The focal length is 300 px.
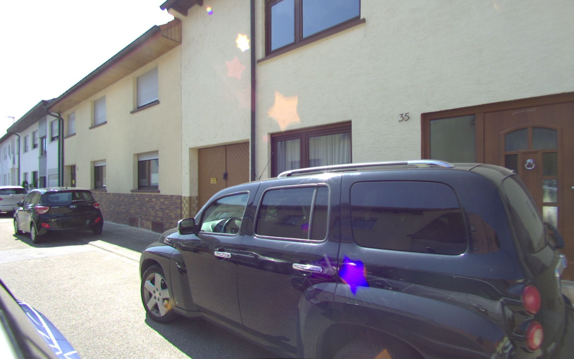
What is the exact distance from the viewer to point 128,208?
1073 cm

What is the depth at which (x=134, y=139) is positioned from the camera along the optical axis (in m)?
10.6

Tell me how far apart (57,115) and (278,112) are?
17145 mm

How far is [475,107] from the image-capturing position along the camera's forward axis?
3.90 metres

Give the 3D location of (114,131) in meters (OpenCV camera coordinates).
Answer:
(-6.64, -1.82, 11.77)

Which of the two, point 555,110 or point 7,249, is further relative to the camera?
point 7,249

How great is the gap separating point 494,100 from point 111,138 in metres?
12.6

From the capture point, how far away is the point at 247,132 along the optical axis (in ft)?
21.7

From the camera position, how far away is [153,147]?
9632 millimetres

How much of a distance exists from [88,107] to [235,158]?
1057cm

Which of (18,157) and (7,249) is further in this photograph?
(18,157)

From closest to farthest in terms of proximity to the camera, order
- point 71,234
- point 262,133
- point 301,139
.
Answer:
point 301,139, point 262,133, point 71,234

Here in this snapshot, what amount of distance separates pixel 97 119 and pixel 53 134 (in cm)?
766

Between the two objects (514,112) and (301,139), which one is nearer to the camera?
(514,112)

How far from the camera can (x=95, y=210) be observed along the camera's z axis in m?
8.89

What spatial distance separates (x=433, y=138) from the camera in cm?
426

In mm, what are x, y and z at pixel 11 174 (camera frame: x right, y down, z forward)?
(-26506, -365, 29150)

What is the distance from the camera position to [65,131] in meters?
16.5

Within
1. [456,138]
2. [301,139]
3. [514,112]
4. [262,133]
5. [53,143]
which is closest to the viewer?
[514,112]

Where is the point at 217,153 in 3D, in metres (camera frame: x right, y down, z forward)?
(-1.70, -0.64, 7.82)

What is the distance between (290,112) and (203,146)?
3.34m

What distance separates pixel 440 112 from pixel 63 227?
944 cm

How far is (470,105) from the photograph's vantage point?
3951 millimetres
